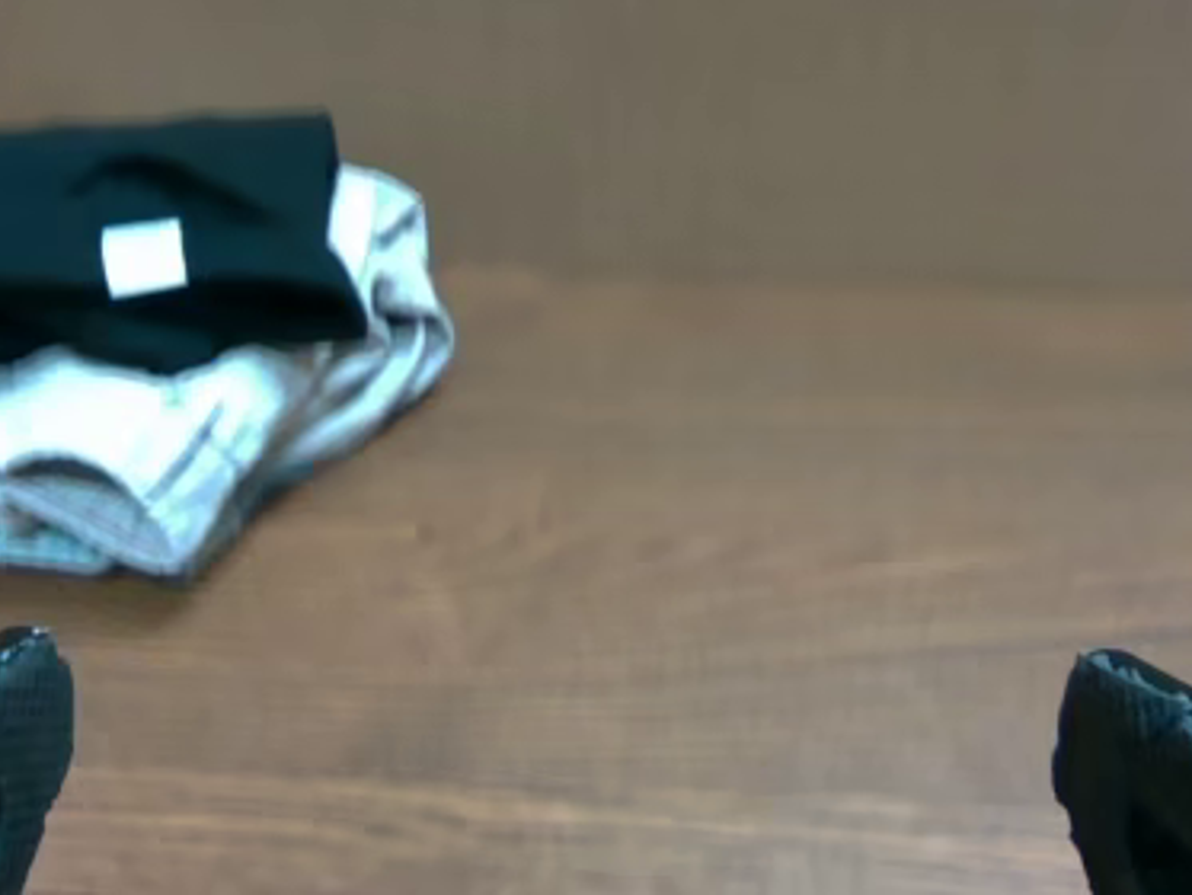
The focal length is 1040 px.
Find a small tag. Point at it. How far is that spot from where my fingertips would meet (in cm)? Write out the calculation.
Where the fingertips would meet: pixel (563, 688), depth ≈ 9.5 cm
Small tag: pixel (139, 244), depth ≈ 36.8 cm
Forward = object depth - fingertip depth = 36.8 - 9.5 = 27.3 cm
Right of the fingertips ≈ -15.4 cm
Down from the fingertips ≈ -6.1 cm
Distance = sqrt(forward^2 + right^2 + down^2) = sqrt(27.3^2 + (-15.4)^2 + (-6.1)^2) = 31.9 cm
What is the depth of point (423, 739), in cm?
31.9
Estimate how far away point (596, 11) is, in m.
0.551
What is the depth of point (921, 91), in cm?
56.4
